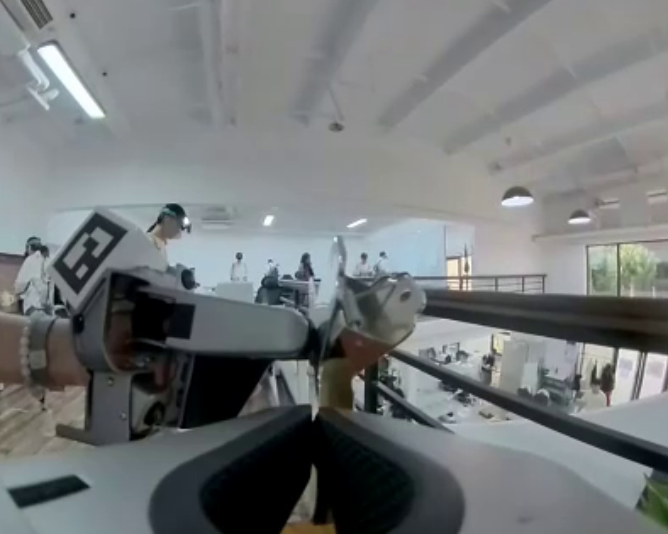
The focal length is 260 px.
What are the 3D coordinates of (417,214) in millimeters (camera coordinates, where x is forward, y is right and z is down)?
(4867, 1645, -1030)

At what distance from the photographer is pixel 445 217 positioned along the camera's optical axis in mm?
5020

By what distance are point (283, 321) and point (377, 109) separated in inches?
180.02

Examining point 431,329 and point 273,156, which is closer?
point 273,156

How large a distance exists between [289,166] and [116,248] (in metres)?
4.217

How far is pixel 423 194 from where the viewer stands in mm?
4731

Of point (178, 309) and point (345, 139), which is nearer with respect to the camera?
point (178, 309)

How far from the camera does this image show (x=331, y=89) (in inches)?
122.25

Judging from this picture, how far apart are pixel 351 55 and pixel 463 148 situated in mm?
2990

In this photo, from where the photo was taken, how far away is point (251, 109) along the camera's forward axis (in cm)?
343.9

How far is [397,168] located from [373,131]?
0.798 m

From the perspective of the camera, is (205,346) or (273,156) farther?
(273,156)

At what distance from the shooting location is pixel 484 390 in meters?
0.532

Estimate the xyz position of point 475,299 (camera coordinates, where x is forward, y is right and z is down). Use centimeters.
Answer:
(55.2, 32.8, 7.2)

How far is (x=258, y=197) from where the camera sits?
3891 millimetres

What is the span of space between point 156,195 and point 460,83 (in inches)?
190.38

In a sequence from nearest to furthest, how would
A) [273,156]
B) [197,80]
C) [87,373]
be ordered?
[87,373]
[197,80]
[273,156]

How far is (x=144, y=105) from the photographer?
2.725 metres

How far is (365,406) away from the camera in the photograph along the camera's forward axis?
106.0 centimetres

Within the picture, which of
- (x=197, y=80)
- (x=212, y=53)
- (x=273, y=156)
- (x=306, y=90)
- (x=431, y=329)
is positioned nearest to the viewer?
(x=212, y=53)

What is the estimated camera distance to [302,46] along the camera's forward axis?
244.3cm

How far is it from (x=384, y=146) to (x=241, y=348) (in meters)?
4.915

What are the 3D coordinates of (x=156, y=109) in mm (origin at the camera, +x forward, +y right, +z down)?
(2865, -2508, -2334)
